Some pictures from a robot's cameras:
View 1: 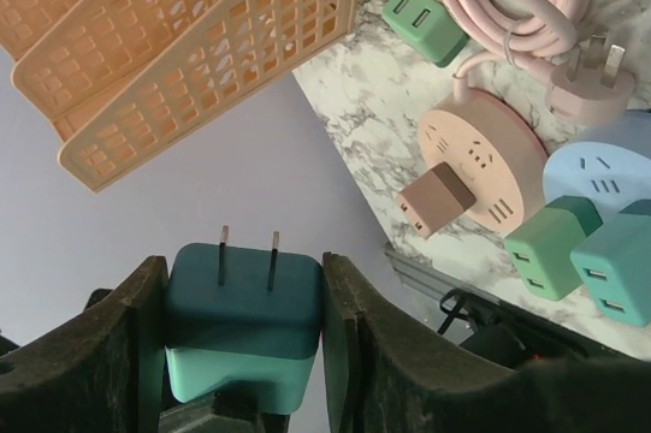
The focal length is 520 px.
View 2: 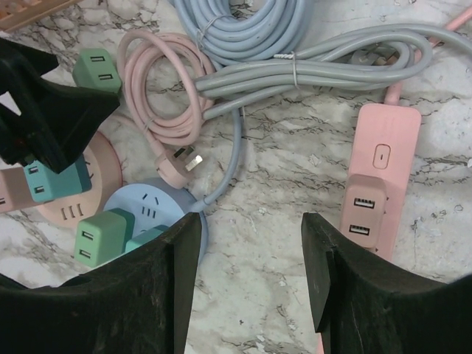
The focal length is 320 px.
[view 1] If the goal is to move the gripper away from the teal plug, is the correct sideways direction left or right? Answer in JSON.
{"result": "left"}
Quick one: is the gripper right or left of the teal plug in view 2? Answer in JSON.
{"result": "right"}
